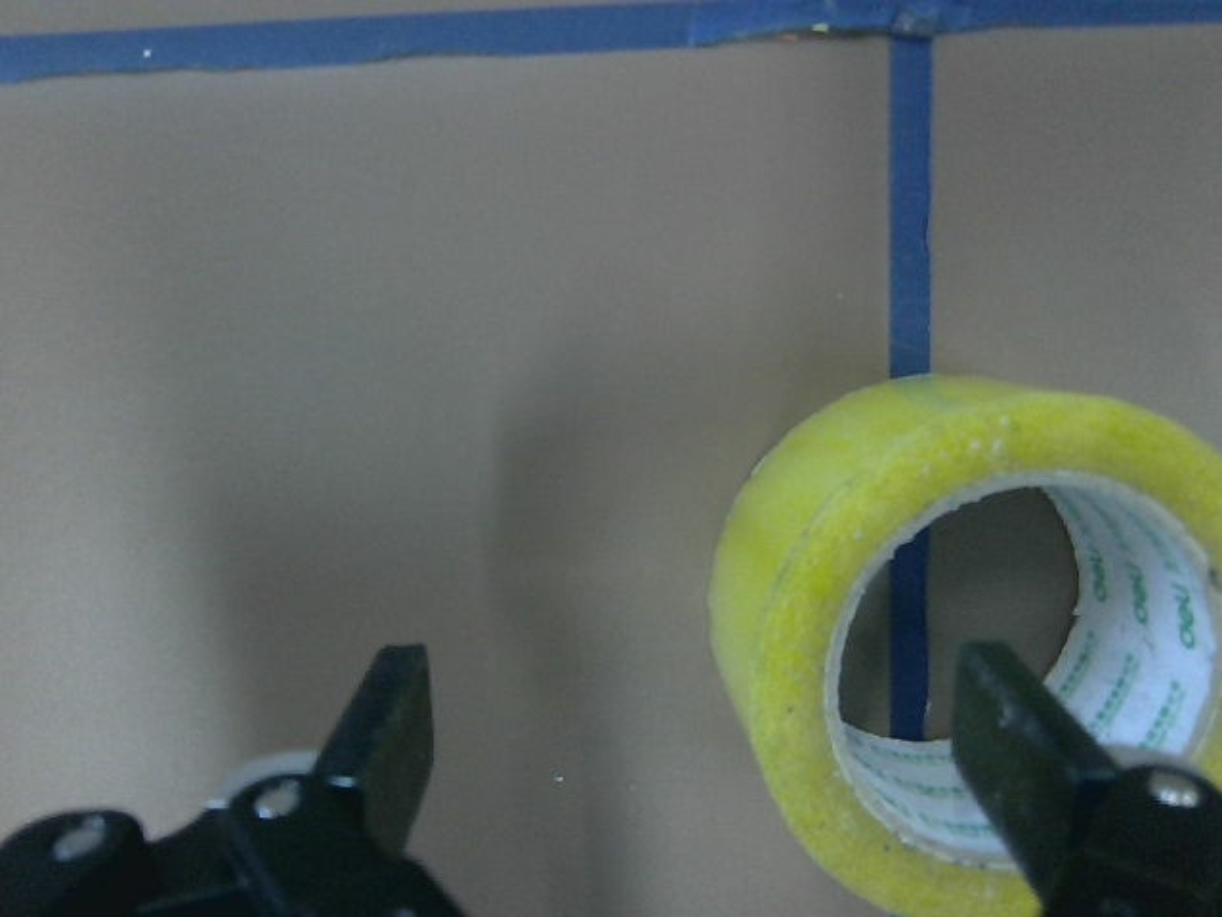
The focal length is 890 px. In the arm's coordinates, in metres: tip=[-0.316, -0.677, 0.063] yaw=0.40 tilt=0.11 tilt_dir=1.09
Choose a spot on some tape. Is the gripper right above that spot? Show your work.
Tape: at (905, 449)
Where the gripper would land: (658, 580)
Error right in the image ≈ 0.042 m
Error up in the image ≈ 0.038 m
Image right, in the arm's axes = (cos(yaw), sin(yaw)) = (cos(0.40), sin(0.40)) = (0.921, 0.389)
Image up, in the arm's axes = (-sin(yaw), cos(yaw)) = (-0.389, 0.921)
Move = error right * image right + error up * image up = 0.042 * (0.921, 0.389) + 0.038 * (-0.389, 0.921) = (0.024, 0.051) m
Target = tip + move = (-0.316, -0.677) + (0.024, 0.051) = (-0.292, -0.626) m
Distance to move = sqrt(0.024^2 + 0.051^2) = 0.056 m
Lined up (within 0.02 m)? 0.056 >= 0.02, so no
